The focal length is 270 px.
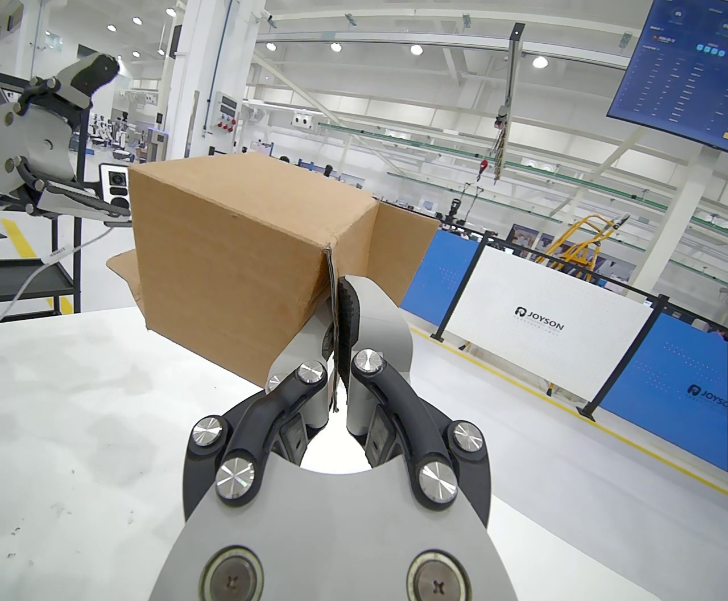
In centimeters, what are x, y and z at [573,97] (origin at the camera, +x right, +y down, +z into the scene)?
(337.4, -288.4, 387.9)

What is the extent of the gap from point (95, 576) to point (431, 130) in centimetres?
605.2

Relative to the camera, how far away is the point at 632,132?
3.65 metres

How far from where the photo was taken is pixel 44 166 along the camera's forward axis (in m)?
0.22

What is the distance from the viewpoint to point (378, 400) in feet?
0.25

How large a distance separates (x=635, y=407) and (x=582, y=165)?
13.586ft

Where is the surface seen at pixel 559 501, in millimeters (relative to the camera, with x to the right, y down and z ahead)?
(1032, 1024, 1268)

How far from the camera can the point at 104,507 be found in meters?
0.25

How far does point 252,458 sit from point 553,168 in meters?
6.27

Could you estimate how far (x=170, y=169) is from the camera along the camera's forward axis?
112 mm

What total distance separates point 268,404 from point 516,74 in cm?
455.2

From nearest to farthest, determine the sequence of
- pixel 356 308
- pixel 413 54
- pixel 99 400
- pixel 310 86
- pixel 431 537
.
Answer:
pixel 431 537 → pixel 356 308 → pixel 99 400 → pixel 413 54 → pixel 310 86

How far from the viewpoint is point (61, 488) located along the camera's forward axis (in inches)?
9.84

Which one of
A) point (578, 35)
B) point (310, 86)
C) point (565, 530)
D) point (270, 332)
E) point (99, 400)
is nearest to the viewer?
point (270, 332)

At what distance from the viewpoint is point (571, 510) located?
1.24 metres

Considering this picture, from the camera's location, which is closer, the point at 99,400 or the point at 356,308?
the point at 356,308

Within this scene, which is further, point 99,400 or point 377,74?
point 377,74

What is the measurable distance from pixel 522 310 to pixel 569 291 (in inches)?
15.34

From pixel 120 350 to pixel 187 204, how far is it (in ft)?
1.54

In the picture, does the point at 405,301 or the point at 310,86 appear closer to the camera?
the point at 405,301

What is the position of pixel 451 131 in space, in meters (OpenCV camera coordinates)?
(1.859, -2.867, 4.916)

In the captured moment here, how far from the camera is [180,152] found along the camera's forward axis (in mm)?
3600

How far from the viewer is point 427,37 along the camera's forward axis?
3509 millimetres
